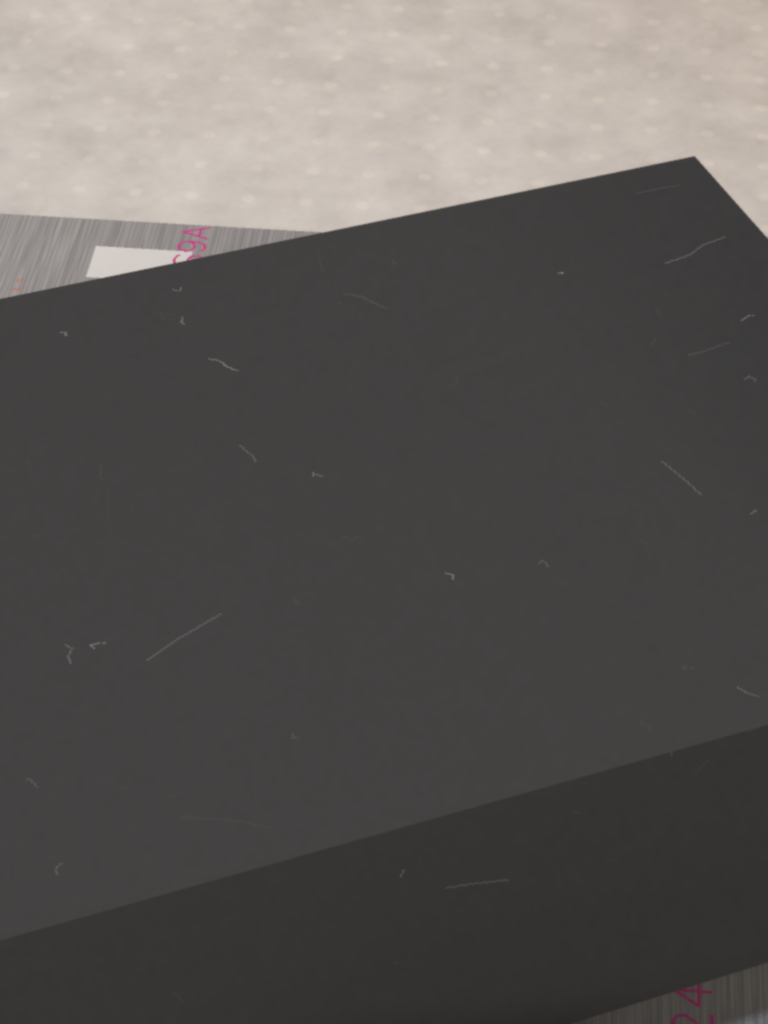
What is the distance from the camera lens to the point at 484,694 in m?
0.477

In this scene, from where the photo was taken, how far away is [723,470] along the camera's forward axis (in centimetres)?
53.1

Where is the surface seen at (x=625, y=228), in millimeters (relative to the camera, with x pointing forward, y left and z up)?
(604, -61, 72)

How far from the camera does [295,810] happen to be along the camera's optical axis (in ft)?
1.487

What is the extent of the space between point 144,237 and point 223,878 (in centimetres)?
33.8

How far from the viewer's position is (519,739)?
468 millimetres

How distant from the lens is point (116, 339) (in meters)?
0.566

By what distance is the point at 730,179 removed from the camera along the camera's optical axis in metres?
2.218

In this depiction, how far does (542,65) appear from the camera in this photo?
237.4 cm

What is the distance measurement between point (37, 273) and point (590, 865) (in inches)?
12.58

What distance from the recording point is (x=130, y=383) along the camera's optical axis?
554 millimetres

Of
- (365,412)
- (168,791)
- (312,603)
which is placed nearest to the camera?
(168,791)

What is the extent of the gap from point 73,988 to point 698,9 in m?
2.141

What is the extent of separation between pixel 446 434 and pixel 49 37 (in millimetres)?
1957

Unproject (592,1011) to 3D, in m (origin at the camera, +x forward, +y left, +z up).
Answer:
(0.513, -0.045, -0.107)

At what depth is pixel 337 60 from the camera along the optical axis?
237.9 centimetres

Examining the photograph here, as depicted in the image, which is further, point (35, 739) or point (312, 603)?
point (312, 603)

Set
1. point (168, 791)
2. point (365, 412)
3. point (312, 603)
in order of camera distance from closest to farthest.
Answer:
1. point (168, 791)
2. point (312, 603)
3. point (365, 412)

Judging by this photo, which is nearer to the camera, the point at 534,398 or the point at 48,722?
the point at 48,722

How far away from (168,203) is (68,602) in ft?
5.628

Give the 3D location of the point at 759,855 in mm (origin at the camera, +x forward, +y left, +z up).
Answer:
(499, -78, -72)

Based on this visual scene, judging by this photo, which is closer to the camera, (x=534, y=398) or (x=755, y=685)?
(x=755, y=685)

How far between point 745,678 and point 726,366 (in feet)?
0.342
